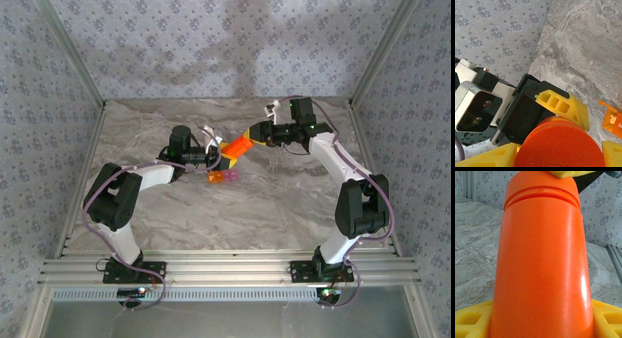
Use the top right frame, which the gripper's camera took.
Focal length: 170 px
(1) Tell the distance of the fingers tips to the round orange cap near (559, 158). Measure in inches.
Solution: 0.4 in
